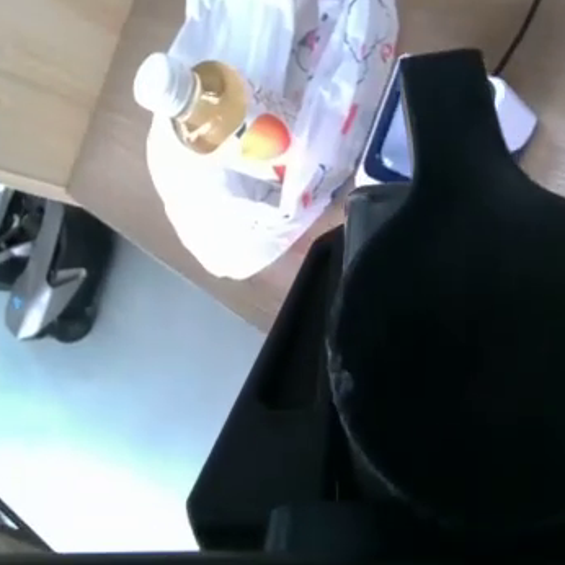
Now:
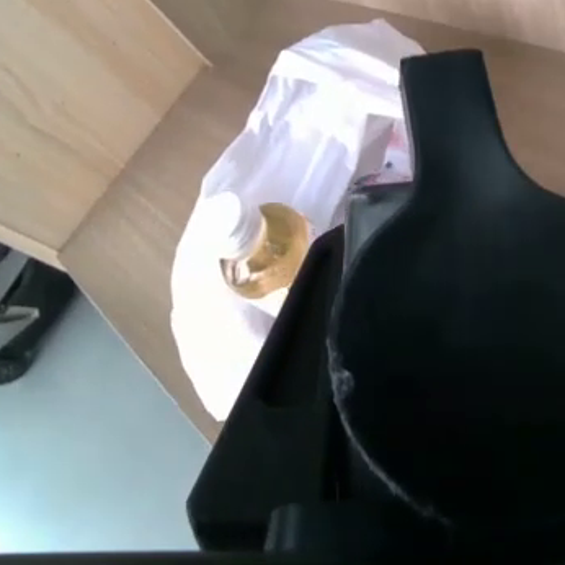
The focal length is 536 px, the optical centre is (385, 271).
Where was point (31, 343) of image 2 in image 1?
[89, 299]
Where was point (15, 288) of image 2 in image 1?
[58, 252]
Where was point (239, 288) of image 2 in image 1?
[194, 146]
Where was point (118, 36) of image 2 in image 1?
out of view
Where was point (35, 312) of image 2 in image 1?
[82, 272]
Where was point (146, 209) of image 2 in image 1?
[127, 127]
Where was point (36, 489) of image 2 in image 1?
[129, 420]
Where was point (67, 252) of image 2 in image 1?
[74, 186]
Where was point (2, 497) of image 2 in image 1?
[104, 433]
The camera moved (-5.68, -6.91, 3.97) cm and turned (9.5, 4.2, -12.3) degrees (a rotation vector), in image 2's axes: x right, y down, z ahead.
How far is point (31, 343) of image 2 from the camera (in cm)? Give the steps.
Same point in image 1: (89, 299)
Lens distortion: small
Corrected for the turn = (89, 299) rotated by (-9.5, -4.2, 12.3) degrees = (22, 320)
Shift in y = 320 - 343 = -23 px
Pixels from centre = 320 - 271 = 49 px
Depth = (focal length * move down - pixels from centre * move ahead) / shift = (536 * (-6.91) - 49 * 3.97) / (-23) = (-3703.76 - 194.53) / (-23) = -3898.29 / (-23) = 169.5 cm
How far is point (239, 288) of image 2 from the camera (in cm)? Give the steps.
Same point in image 1: (194, 146)
Lens distortion: small
Corrected for the turn = (194, 146) rotated by (-9.5, -4.2, 12.3) degrees = (177, 193)
Shift in y = 193 - 288 = -95 px
Pixels from centre = 193 - 271 = -78 px
Depth = (focal length * move down - pixels from centre * move ahead) / shift = (536 * (-6.91) - (-78) * 3.97) / (-95) = (-3703.76 - (-309.66)) / (-95) = -3394.1 / (-95) = 35.7 cm
